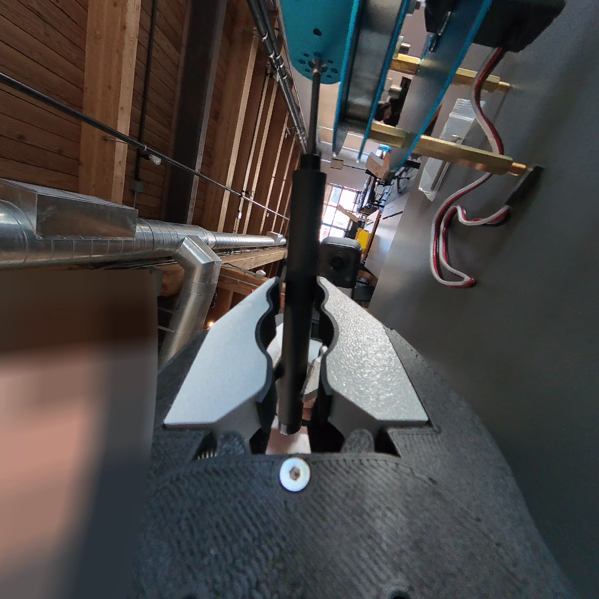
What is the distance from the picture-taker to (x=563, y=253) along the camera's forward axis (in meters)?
0.073

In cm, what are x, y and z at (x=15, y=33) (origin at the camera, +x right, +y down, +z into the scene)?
(-172.9, -162.1, 153.0)

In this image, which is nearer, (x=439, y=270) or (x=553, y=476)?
(x=553, y=476)

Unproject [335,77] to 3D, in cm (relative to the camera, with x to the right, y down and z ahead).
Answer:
(1.5, -9.4, 10.7)

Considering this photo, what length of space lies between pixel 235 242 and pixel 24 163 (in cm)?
252.0

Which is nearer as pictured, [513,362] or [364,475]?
[364,475]

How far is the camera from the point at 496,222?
106 mm

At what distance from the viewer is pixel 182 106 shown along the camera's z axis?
9.512 ft

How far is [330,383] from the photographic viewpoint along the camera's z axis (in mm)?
73

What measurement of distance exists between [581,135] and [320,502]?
127mm

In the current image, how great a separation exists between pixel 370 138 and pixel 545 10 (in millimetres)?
60

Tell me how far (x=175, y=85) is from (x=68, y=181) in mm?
1740

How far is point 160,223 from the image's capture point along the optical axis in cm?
238.4

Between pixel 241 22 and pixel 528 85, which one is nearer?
pixel 528 85

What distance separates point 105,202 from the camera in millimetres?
1733

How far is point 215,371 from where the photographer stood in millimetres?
78

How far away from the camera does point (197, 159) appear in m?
3.022

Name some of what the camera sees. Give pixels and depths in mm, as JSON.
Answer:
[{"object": "silver duct", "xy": [97, 240], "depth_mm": 1676}]
